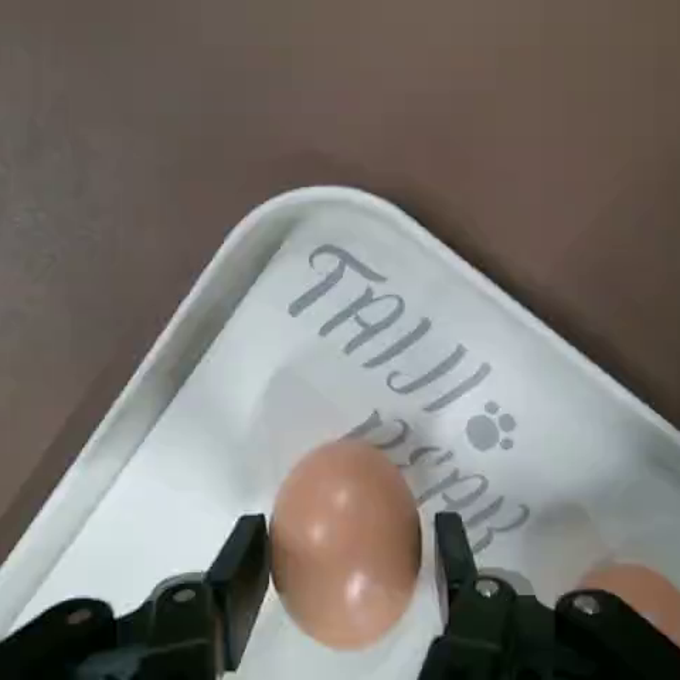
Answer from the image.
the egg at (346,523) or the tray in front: The egg.
